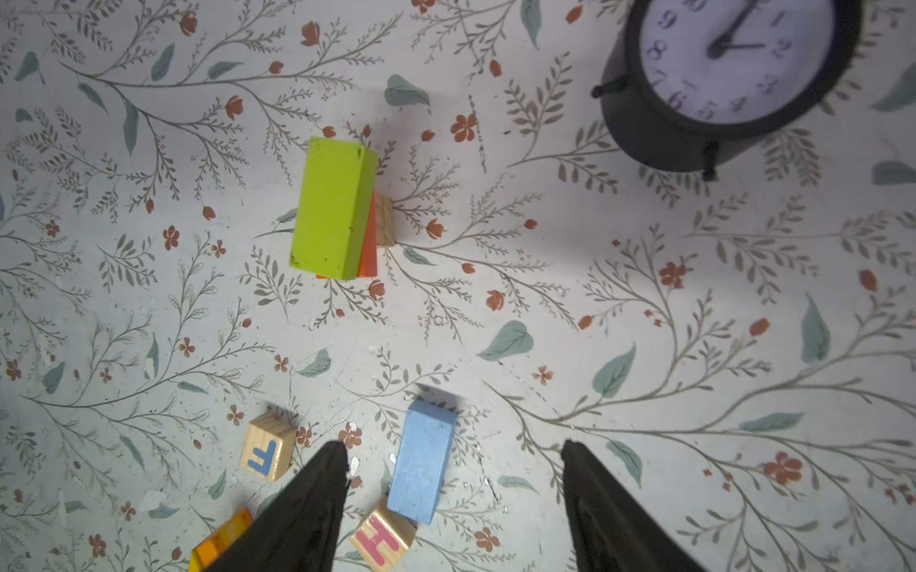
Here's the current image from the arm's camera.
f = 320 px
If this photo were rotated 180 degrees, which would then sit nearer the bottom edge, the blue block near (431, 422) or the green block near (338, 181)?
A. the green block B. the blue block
A.
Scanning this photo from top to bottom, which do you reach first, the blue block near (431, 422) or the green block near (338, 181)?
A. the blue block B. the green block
B.
